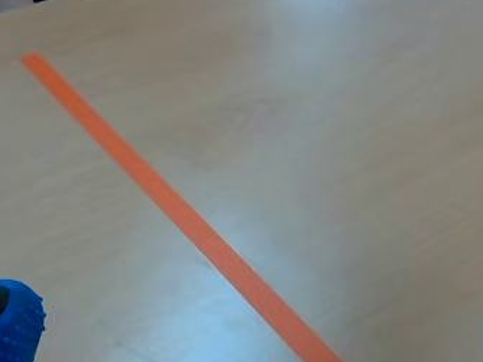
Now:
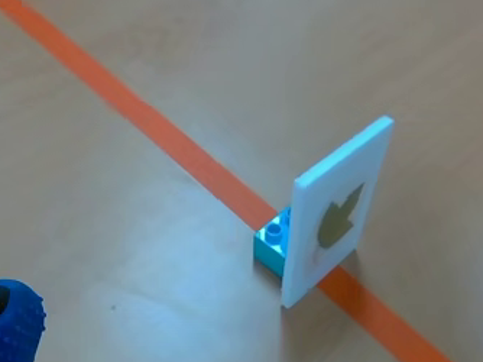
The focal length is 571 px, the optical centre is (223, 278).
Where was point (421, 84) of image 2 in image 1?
[421, 195]
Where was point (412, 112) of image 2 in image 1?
[411, 219]
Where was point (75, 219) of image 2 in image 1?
[105, 291]
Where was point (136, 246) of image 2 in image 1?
[155, 319]
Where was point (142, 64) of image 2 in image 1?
[177, 160]
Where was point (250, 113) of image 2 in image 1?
[267, 210]
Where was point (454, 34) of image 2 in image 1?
[455, 152]
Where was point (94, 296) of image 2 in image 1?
[114, 360]
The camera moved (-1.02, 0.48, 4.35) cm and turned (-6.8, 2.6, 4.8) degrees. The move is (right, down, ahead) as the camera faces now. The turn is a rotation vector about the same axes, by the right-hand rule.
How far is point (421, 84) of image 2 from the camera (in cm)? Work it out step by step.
Same point in image 1: (421, 195)
Lens distortion: small
Corrected for the turn = (421, 195) rotated by (6.8, -2.6, -4.8) degrees = (387, 110)
Shift in x = 387 − 421 = -34 px
Pixels from centre = 387 − 223 = 164 px
Depth = (focal length × move right − pixels from centre × move ahead) / shift = (571 × (-1.02) − 164 × 4.35) / (-34) = (-582.42 − 713.4) / (-34) = -1295.82 / (-34) = 38.1 cm
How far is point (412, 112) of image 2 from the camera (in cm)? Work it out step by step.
Same point in image 1: (411, 219)
Lens distortion: small
Corrected for the turn = (411, 219) rotated by (6.8, -2.6, -4.8) degrees = (378, 136)
Shift in x = 378 − 412 = -34 px
Pixels from centre = 378 − 223 = 155 px
Depth = (focal length × move right − pixels from centre × move ahead) / shift = (571 × (-1.02) − 155 × 4.35) / (-34) = (-582.42 − 674.25) / (-34) = -1256.67 / (-34) = 37.0 cm
